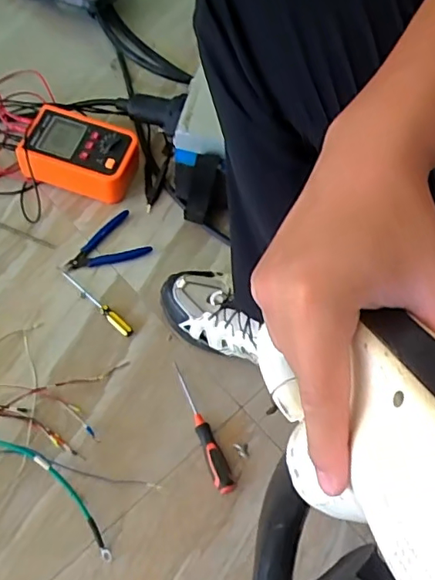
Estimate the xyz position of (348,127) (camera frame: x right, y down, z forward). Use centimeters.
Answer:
(6.4, -8.0, 26.8)

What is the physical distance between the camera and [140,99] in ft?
2.763

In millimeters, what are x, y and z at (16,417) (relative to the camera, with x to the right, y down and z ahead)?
(-250, 158, 675)

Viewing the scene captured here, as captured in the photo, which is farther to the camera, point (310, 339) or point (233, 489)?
point (233, 489)

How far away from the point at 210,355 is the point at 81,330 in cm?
17.5

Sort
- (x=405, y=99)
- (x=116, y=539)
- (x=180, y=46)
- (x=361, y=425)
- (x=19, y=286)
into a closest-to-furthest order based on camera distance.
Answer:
(x=361, y=425) → (x=405, y=99) → (x=116, y=539) → (x=19, y=286) → (x=180, y=46)

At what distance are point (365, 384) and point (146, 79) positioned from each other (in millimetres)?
867

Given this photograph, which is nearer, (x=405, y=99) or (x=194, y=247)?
(x=405, y=99)

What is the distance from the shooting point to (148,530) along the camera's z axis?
63.1 cm

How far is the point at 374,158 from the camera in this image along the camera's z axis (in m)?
0.249

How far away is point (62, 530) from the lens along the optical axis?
0.629m

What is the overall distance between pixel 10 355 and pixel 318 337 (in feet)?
1.922

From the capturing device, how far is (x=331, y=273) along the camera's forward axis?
0.724 ft

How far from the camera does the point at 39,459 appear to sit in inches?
24.55

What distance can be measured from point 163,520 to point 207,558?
64mm

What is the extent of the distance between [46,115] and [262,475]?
23.66 inches

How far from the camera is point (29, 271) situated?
771 millimetres

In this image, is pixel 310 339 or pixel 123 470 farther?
pixel 123 470

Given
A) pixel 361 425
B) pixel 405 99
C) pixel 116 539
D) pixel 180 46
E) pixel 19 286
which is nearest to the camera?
pixel 361 425

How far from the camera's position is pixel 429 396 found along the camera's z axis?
0.196m

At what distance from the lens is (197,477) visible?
665 mm

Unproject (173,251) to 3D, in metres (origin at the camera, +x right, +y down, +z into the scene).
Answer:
(-0.064, -0.057, 0.794)

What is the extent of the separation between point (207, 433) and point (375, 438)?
0.484 m
